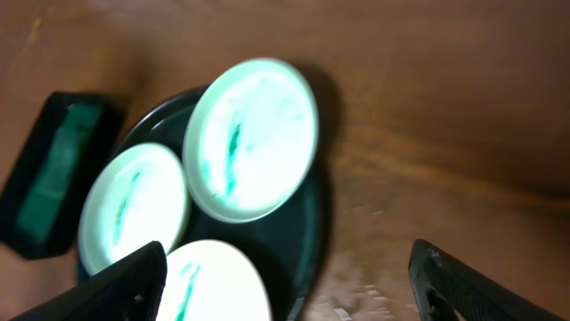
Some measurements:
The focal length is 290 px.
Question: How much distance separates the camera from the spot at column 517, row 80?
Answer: ~26.6 cm

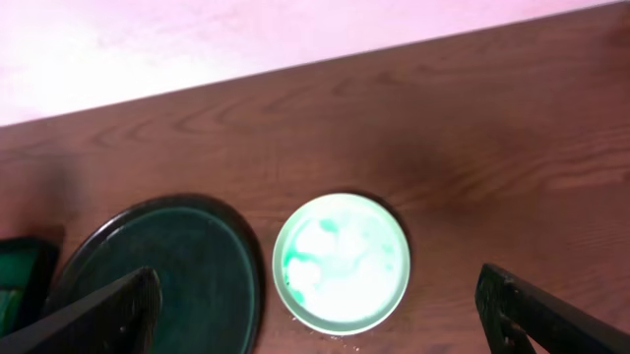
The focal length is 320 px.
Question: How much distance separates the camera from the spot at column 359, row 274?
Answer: ~43.6 cm

